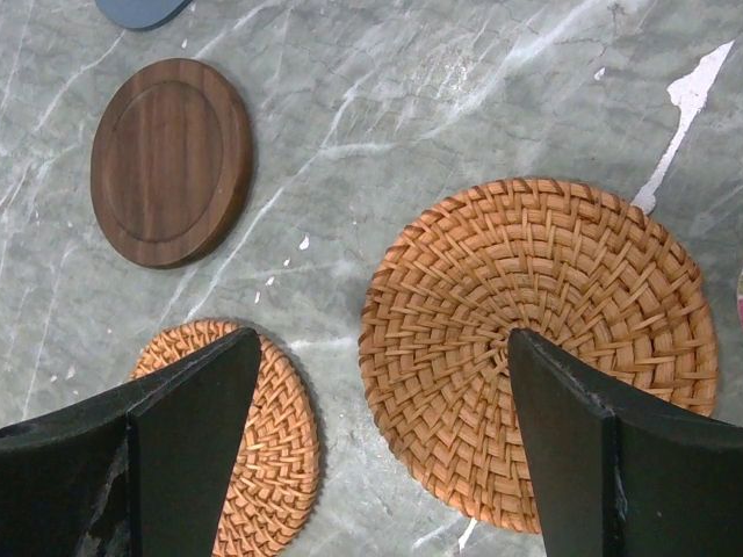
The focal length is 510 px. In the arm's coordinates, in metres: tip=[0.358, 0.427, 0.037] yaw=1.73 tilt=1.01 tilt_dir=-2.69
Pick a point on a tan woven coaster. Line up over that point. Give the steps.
Tan woven coaster: pixel (532, 254)
Going straight down, the gripper lands at: (410, 336)
Offset right in the picture ~ 0.040 m
Offset up in the picture ~ 0.025 m
Picture right, in the arm's axes = (cos(yaw), sin(yaw)) = (cos(1.73), sin(1.73)) = (-0.159, 0.987)
Picture up, in the arm's axes = (-sin(yaw), cos(yaw)) = (-0.987, -0.159)
Move = offset right * picture right + offset up * picture up = 0.040 * (-0.159, 0.987) + 0.025 * (-0.987, -0.159) = (-0.031, 0.036) m
Target = tip + move = (0.358, 0.427) + (-0.031, 0.036) = (0.327, 0.463) m
Distance to move = sqrt((-0.031)**2 + 0.036**2) = 0.048 m
Lined up already (within 0.02 m)? 0.048 >= 0.02, so no
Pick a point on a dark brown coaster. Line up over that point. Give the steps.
Dark brown coaster: pixel (173, 144)
Going straight down, the gripper lands at: (410, 336)
Offset right in the picture ~ -0.106 m
Offset up in the picture ~ 0.080 m
Picture right, in the arm's axes = (cos(yaw), sin(yaw)) = (cos(1.73), sin(1.73)) = (-0.159, 0.987)
Picture up, in the arm's axes = (-sin(yaw), cos(yaw)) = (-0.987, -0.159)
Move = offset right * picture right + offset up * picture up = -0.106 * (-0.159, 0.987) + 0.080 * (-0.987, -0.159) = (-0.062, -0.117) m
Target = tip + move = (0.358, 0.427) + (-0.062, -0.117) = (0.296, 0.310) m
Distance to move = sqrt((-0.062)**2 + (-0.117)**2) = 0.132 m
Lined up already (within 0.02 m)? 0.132 >= 0.02, so no
